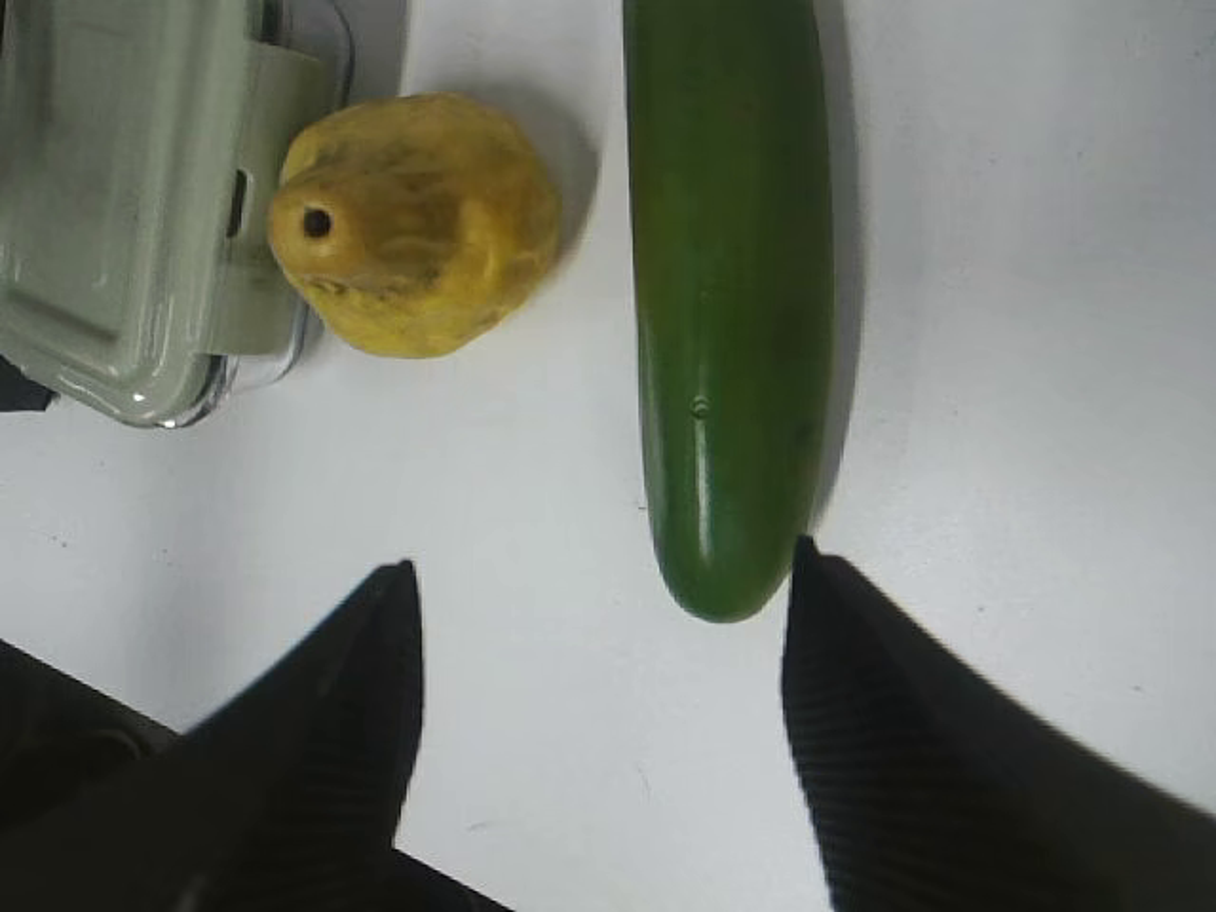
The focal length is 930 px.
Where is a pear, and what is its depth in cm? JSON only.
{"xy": [417, 227], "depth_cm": 21.0}
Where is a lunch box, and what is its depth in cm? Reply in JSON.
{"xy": [133, 192], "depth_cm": 25.5}
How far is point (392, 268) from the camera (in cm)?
21.0
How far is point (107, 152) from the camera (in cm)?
25.8
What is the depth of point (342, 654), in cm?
9.2
